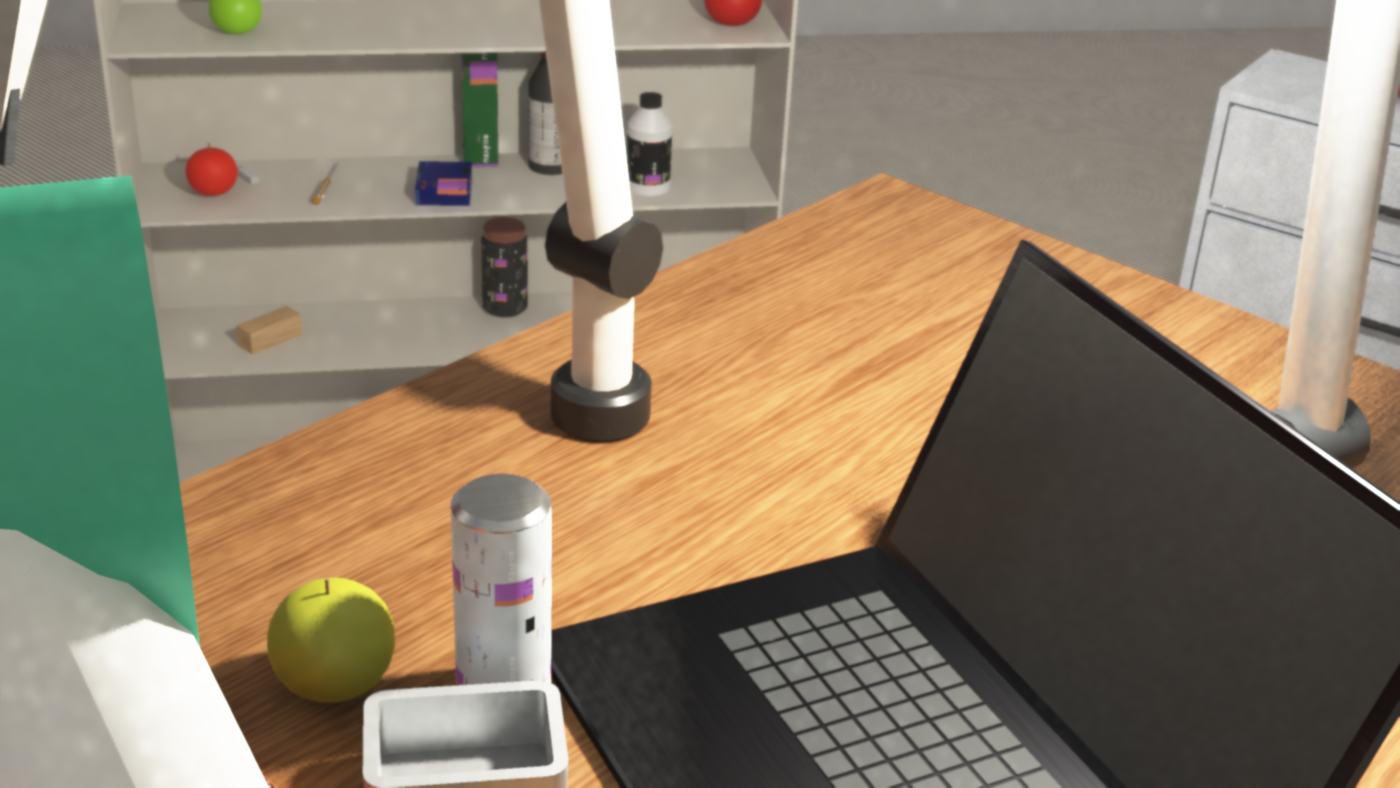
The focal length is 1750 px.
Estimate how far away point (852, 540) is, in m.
1.141
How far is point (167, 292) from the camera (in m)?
2.483
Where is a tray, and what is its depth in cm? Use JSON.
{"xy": [466, 737], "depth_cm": 94.7}
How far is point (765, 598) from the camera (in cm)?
106.3
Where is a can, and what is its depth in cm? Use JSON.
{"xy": [501, 580], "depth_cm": 92.3}
